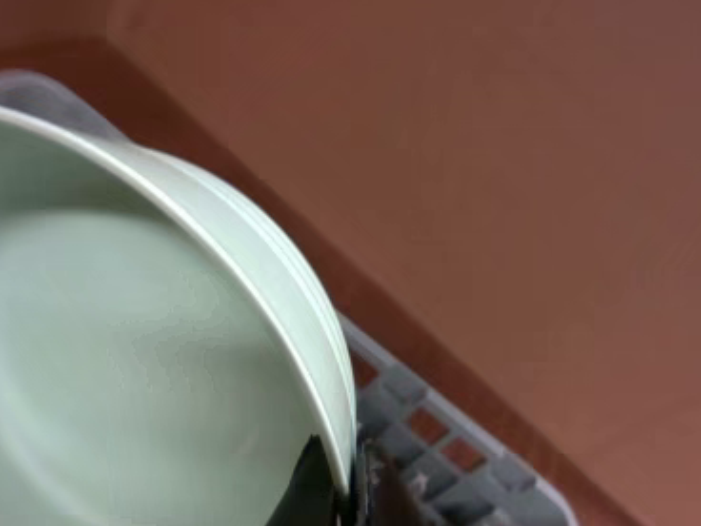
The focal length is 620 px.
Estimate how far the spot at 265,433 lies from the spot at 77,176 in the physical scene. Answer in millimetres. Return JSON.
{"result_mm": 67}
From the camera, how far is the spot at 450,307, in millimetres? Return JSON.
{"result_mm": 586}
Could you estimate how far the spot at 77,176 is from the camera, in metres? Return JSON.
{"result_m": 0.123}
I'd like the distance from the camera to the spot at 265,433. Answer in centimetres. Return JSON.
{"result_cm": 13.5}
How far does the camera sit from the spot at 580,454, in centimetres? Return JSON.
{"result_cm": 60.3}
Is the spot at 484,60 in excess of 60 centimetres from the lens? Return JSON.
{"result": false}
